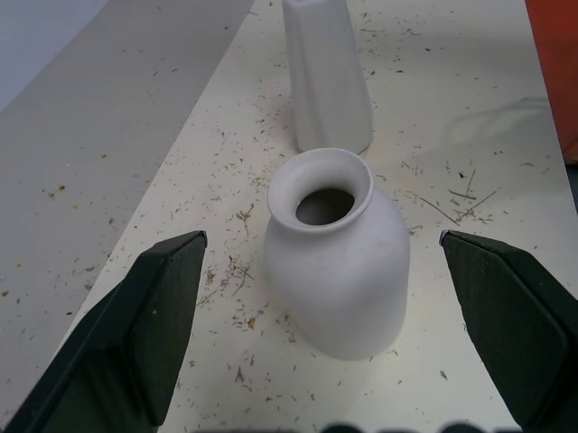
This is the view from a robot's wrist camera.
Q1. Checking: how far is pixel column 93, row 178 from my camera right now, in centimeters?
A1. 41.1

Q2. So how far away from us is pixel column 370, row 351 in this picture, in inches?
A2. 8.6

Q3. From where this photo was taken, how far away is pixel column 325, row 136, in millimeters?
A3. 309

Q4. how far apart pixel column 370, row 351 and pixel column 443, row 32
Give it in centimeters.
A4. 39.5

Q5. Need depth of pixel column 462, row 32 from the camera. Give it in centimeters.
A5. 41.4

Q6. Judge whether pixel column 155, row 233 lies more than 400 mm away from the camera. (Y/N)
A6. N

